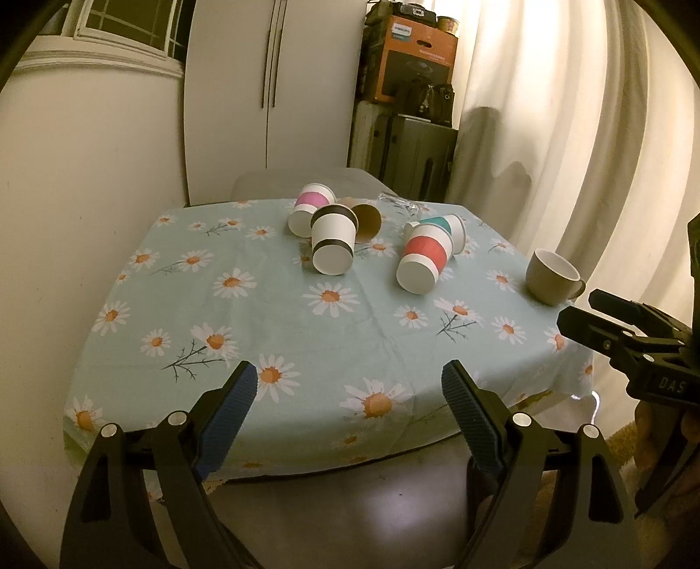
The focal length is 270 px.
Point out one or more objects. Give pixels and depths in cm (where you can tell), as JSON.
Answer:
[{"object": "daisy tablecloth", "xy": [271, 324], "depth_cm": 28.5}, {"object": "beige mug", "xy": [550, 277], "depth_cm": 34.4}, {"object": "red-banded cup", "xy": [422, 261], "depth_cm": 32.4}, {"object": "curtain", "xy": [569, 131]}, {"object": "pink-banded cup", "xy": [309, 209], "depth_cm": 41.1}, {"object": "white cupboard", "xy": [271, 96], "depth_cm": 115.2}]

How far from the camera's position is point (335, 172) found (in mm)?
931

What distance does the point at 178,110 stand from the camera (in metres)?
1.01

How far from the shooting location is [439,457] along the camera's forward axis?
21.49 inches

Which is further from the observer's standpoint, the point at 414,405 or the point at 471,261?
the point at 471,261

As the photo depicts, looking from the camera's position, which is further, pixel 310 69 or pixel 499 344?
pixel 310 69

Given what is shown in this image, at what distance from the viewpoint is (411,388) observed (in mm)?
242

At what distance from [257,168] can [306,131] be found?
360 millimetres

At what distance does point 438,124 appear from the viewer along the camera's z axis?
1069 mm

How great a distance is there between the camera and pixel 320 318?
302mm

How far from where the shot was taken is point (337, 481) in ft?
1.59

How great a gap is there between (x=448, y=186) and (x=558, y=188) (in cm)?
56.4

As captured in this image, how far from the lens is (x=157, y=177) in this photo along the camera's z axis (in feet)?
3.05

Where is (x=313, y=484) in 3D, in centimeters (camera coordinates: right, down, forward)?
(-8.3, 41.3, 47.6)

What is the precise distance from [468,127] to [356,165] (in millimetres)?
702

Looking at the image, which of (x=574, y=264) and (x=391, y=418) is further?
(x=574, y=264)

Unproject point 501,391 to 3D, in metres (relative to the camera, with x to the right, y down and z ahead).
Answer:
(0.188, 0.124, 0.287)

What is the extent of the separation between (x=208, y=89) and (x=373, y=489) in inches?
71.63
